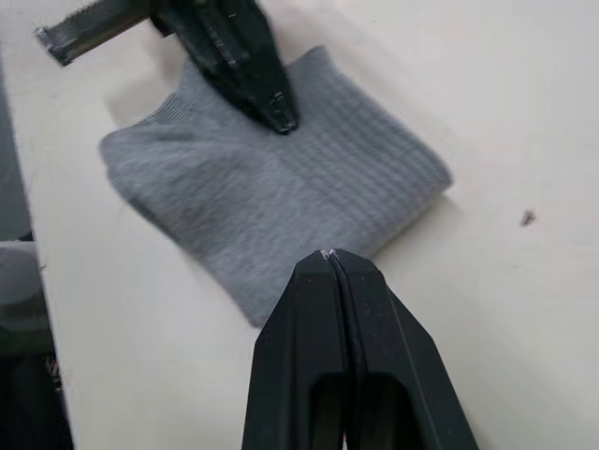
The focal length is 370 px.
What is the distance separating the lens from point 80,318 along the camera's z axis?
0.411 ft

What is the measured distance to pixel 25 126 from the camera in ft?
0.562

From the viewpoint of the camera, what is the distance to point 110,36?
0.508 ft

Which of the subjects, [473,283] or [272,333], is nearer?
[272,333]

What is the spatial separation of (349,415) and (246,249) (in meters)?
0.072

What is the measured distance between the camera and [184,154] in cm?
13.2

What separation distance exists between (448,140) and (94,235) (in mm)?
142

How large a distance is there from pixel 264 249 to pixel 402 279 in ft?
0.152

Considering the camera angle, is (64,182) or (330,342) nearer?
(330,342)

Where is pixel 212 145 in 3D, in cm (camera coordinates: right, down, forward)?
(-3.3, -3.0, 14.0)

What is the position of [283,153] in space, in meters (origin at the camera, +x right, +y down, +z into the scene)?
(-0.007, -0.027, 0.143)

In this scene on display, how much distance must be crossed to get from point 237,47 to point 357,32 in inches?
2.84

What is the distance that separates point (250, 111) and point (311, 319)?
103 mm

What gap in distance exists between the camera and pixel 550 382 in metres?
0.098

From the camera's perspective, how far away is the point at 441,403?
0.057 meters

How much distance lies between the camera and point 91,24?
149 millimetres

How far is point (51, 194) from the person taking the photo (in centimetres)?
15.1

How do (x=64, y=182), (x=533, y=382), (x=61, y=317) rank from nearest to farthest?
(x=533, y=382)
(x=61, y=317)
(x=64, y=182)

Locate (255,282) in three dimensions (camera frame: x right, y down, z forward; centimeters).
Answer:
(-1.5, 1.9, 11.9)

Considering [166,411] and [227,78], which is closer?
[166,411]

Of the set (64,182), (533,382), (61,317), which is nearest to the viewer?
(533,382)

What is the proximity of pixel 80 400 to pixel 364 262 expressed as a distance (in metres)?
0.099

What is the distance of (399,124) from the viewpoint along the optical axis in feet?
0.435
